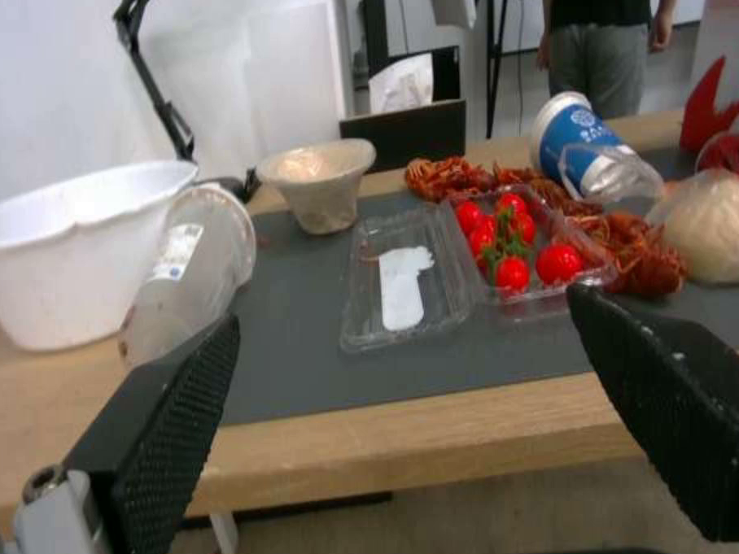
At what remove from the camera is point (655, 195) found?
0.36m

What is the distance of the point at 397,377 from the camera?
0.28 metres

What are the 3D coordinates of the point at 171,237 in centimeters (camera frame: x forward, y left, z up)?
(33.0, 16.5, 2.5)

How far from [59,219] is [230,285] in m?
0.29

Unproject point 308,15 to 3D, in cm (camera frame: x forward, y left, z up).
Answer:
(71.4, 11.0, 35.2)

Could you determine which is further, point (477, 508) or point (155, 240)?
point (477, 508)

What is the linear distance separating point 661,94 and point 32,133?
3.65 m

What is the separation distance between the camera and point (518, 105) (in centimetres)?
292.2

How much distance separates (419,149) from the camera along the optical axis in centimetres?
73.8

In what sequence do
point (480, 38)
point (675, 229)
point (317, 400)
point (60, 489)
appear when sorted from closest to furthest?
point (60, 489)
point (317, 400)
point (675, 229)
point (480, 38)

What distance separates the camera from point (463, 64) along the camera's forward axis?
8.731ft

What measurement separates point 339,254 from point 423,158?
1.138 feet

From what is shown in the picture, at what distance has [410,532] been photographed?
1.06m

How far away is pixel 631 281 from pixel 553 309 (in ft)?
0.21

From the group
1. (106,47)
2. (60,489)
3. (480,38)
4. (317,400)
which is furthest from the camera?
(480,38)

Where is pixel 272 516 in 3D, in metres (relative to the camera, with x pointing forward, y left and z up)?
(1.141, 0.279, -0.514)

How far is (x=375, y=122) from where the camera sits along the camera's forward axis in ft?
2.34

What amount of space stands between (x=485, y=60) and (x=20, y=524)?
2915 millimetres

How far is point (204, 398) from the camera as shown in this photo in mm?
96

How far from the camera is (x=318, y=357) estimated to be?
307mm

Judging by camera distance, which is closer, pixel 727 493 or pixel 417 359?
pixel 727 493

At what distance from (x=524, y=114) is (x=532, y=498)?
94.11 inches
